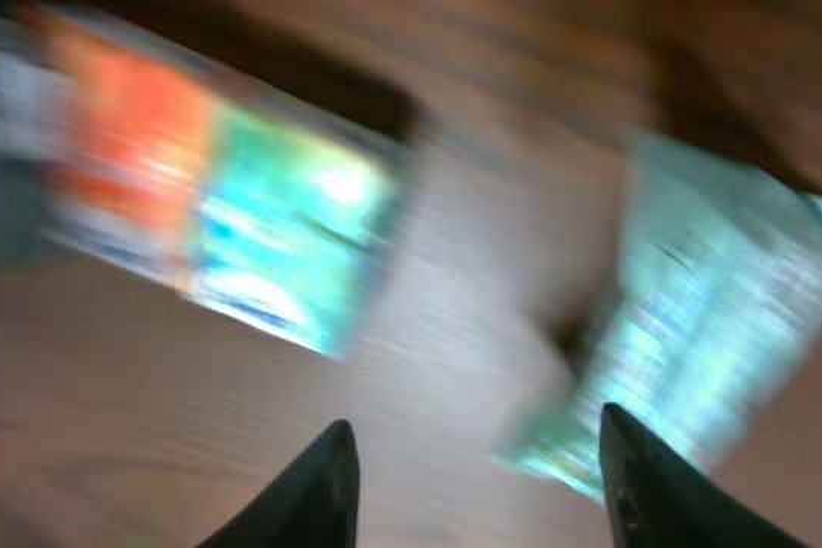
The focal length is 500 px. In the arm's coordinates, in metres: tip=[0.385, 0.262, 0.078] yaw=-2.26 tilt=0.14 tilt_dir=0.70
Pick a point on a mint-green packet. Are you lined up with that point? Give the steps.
Mint-green packet: at (708, 328)
Where the gripper would land: (497, 275)
Offset right in the picture: about 0.060 m
Offset up in the picture: about 0.003 m
Picture right, in the arm's axes = (cos(yaw), sin(yaw)) = (cos(-2.26), sin(-2.26)) = (-0.636, -0.772)
Picture up, in the arm's axes = (-sin(yaw), cos(yaw)) = (0.772, -0.636)
Move = offset right * picture right + offset up * picture up = 0.060 * (-0.636, -0.772) + 0.003 * (0.772, -0.636) = (-0.036, -0.048) m
Goal = tip + move = (0.385, 0.262) + (-0.036, -0.048) = (0.349, 0.214) m
Length of the move = sqrt((-0.036)^2 + (-0.048)^2) = 0.060 m
Lined up (within 0.02 m)? 0.060 >= 0.02, so no
